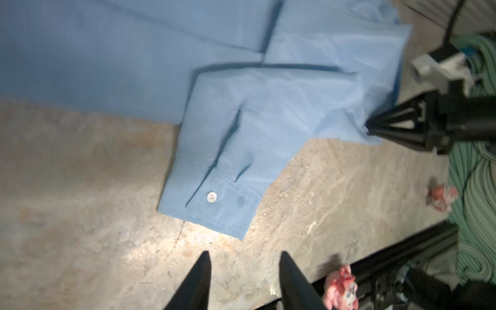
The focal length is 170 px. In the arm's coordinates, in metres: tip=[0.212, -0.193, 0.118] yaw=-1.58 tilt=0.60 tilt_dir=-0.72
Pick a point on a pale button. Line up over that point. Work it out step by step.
Pale button: pixel (212, 195)
Spot straight below the gripper: (201, 204)
Offset right in the image ≈ 0.012 m
Offset up in the image ≈ 0.009 m
Image right, in the arm's axes = (cos(yaw), sin(yaw)) = (cos(-1.58), sin(-1.58)) = (-0.009, -1.000)
Image up, in the arm's axes = (-sin(yaw), cos(yaw)) = (1.000, -0.009)
Move = offset right × image right + offset up × image up = 0.012 × (-0.009, -1.000) + 0.009 × (1.000, -0.009) = (0.009, -0.012) m
New position = tip + move = (0.212, -0.193) + (0.009, -0.012) = (0.221, -0.205) m
Length of the move = √(0.009² + (-0.012)²) = 0.015 m
Lined up already (within 0.02 m)? 0.015 < 0.02, so yes
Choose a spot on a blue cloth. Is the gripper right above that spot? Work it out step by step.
Blue cloth: pixel (255, 111)
Spot straight below the gripper: (201, 204)
Offset right in the image ≈ 0.052 m
Offset up in the image ≈ 0.096 m
Image right, in the arm's axes = (cos(yaw), sin(yaw)) = (cos(-1.58), sin(-1.58)) = (-0.009, -1.000)
Image up, in the arm's axes = (-sin(yaw), cos(yaw)) = (1.000, -0.009)
Move = offset right × image right + offset up × image up = 0.052 × (-0.009, -1.000) + 0.096 × (1.000, -0.009) = (0.096, -0.053) m
New position = tip + move = (0.212, -0.193) + (0.096, -0.053) = (0.308, -0.246) m
Length of the move = √(0.096² + (-0.053)²) = 0.110 m
Lined up (within 0.02 m)? 0.110 ≥ 0.02, so no
